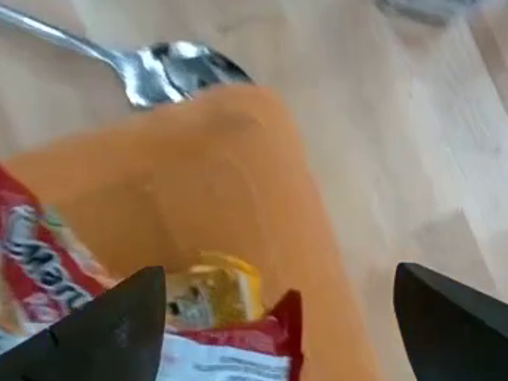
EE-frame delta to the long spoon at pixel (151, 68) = left 5.1 centimetres, up 4.0 centimetres, forward 11.6 centimetres
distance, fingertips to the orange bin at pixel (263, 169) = 11.9 centimetres
